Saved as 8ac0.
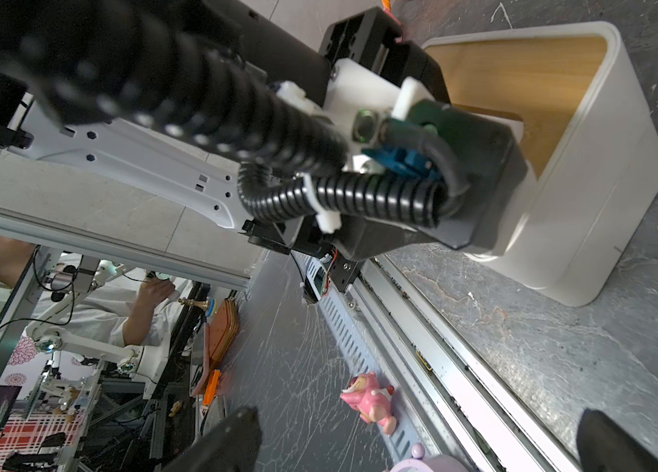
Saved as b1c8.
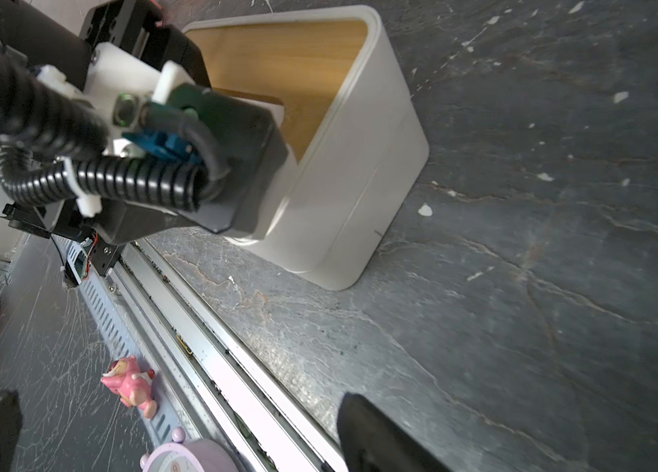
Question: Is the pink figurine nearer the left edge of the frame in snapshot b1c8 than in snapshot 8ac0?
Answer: Yes

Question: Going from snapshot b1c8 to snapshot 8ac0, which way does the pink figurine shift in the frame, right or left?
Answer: Right

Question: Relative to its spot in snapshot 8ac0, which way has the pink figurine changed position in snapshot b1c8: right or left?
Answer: Left

